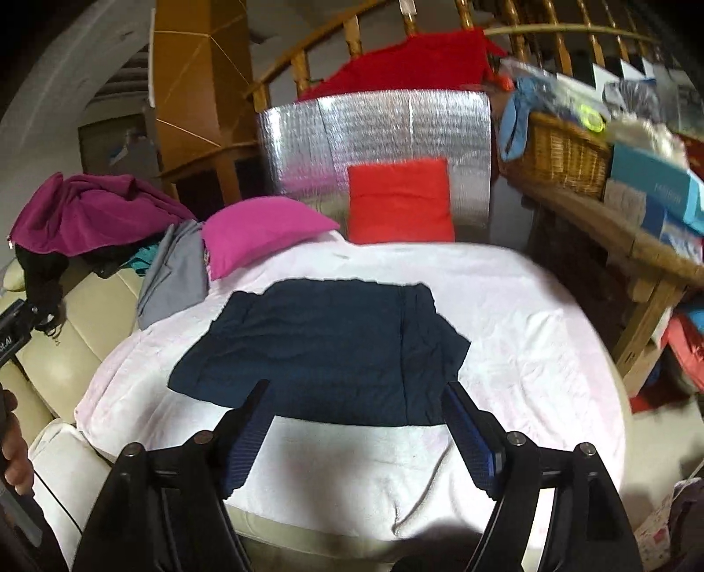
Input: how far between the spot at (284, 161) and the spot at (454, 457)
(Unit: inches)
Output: 48.1 inches or so.
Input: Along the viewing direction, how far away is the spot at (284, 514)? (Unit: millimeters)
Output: It's 275 millimeters away.
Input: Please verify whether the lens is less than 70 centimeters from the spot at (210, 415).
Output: Yep
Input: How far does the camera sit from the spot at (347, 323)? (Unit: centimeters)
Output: It's 47.0 centimeters away.
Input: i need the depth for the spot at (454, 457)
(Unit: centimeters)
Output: Around 29.7 centimeters.
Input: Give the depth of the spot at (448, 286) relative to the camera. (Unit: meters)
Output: The depth is 0.638 meters.
